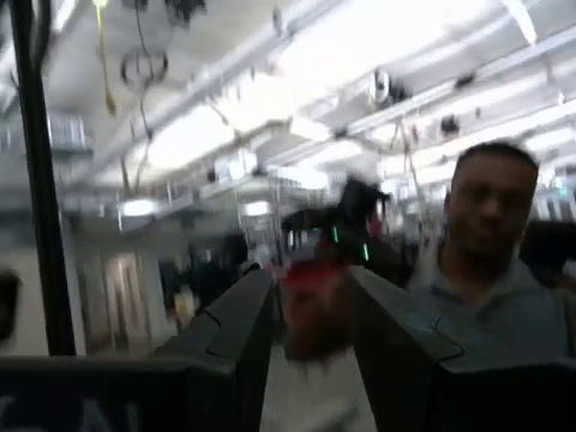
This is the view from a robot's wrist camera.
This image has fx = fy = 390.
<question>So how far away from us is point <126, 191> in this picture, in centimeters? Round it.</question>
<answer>446 centimeters.</answer>
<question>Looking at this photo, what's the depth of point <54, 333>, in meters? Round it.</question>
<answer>0.64 meters.</answer>
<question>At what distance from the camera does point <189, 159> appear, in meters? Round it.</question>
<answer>4.13 meters.</answer>
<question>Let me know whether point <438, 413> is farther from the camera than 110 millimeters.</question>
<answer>No.</answer>
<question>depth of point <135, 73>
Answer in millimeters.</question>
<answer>2855 millimeters.</answer>
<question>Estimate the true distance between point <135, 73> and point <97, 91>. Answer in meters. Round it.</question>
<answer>0.42 meters.</answer>
